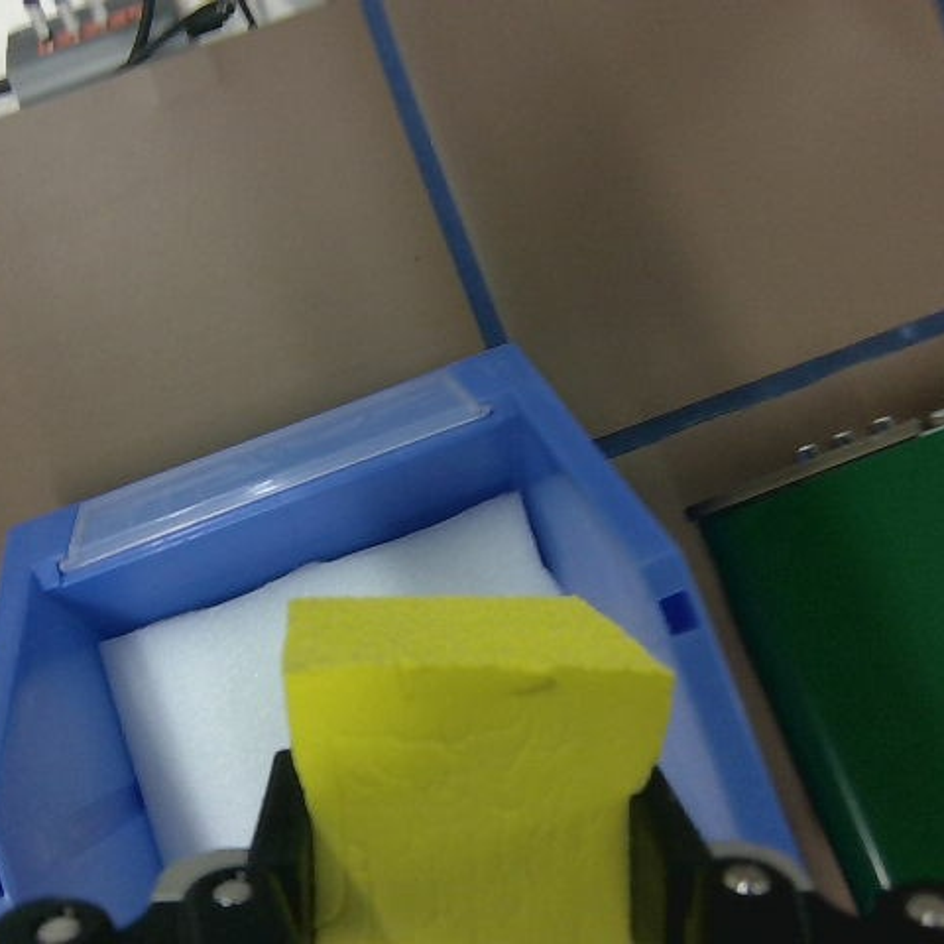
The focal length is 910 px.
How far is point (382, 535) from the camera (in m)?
0.350
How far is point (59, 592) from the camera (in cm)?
31.5
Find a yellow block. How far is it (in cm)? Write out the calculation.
Location: (476, 738)
Opposite edges: (299, 770), (648, 770)
Span in pixels = 648 - 299 = 349 px
Physical span ≈ 5.1 cm
Depth = focal length * physical span / span in pixels = 910 * 5.1 / 349 = 13.3 cm
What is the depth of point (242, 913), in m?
0.105
